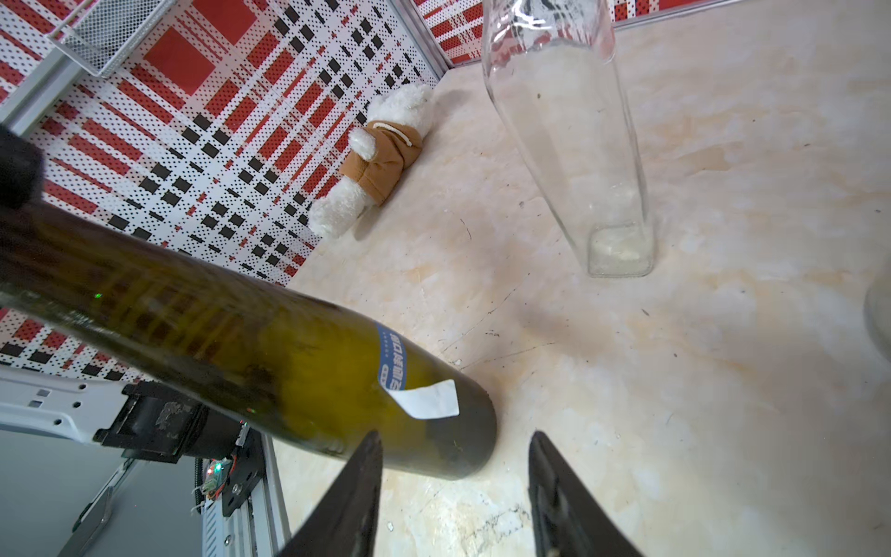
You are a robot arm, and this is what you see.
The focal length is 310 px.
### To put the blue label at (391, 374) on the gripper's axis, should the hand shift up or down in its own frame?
down

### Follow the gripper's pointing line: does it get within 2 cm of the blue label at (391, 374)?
no

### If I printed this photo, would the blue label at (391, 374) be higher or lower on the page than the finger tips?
higher

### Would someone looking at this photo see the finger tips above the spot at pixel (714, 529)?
yes

